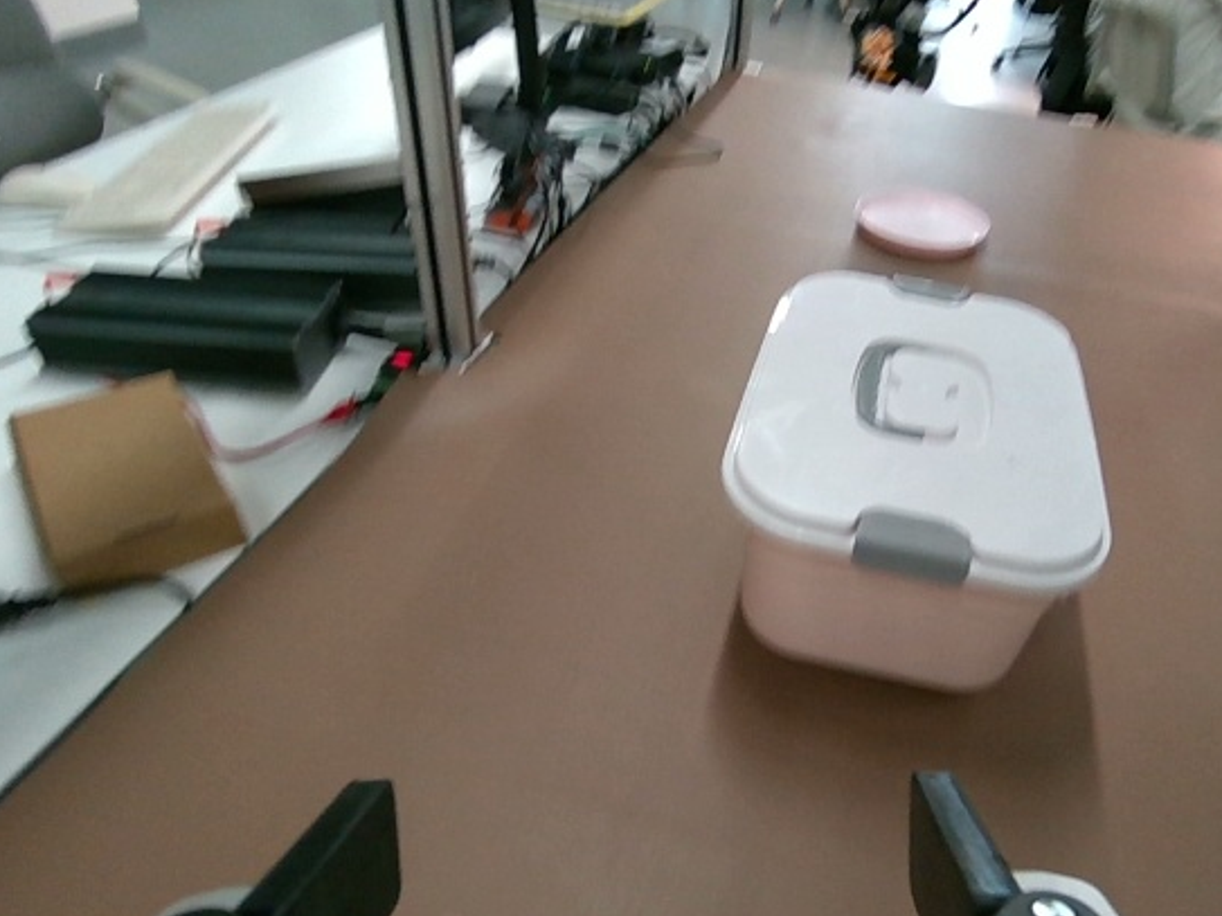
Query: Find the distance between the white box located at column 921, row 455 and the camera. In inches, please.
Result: ~21.5 inches
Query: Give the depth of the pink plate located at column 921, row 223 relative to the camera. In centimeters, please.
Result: ~119.4 centimeters
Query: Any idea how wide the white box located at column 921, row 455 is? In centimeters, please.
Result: ~23.0 centimeters
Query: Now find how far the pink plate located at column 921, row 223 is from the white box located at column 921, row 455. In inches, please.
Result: ~29.2 inches
